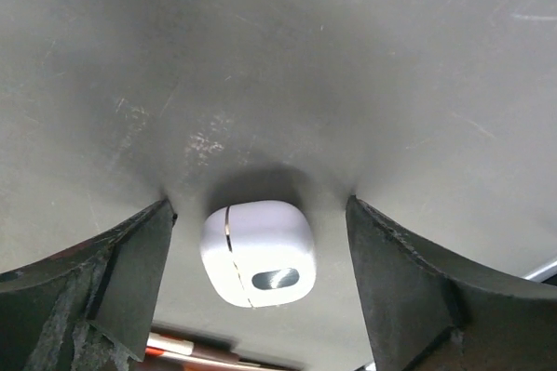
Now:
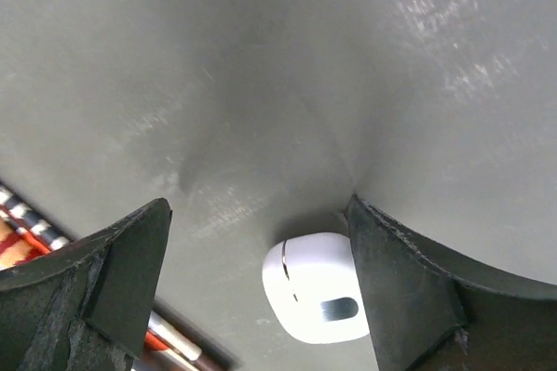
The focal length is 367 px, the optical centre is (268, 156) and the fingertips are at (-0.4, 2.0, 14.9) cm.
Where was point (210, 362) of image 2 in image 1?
[208, 350]
